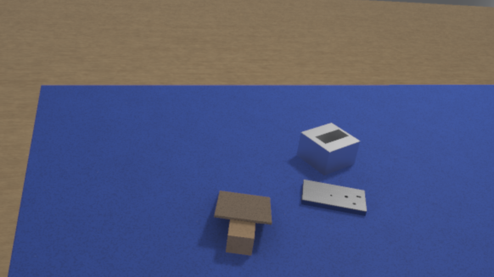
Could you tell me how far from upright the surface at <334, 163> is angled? 0 degrees
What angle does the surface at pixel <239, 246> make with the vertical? 0 degrees
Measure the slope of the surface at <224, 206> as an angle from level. 18 degrees
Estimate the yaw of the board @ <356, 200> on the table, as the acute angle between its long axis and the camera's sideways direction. 8 degrees
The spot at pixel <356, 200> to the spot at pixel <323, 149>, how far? 122 millimetres
